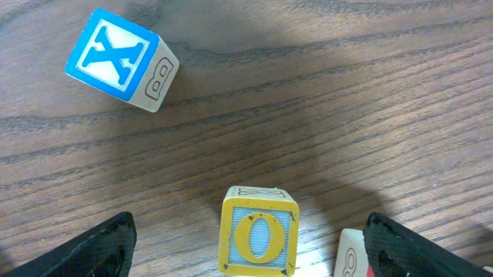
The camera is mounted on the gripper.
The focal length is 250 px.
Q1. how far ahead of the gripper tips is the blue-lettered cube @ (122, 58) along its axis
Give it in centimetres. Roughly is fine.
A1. 3

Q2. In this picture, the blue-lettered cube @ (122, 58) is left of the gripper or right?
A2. left

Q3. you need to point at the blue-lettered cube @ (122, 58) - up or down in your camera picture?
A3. up

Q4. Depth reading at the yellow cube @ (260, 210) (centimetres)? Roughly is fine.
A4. 10

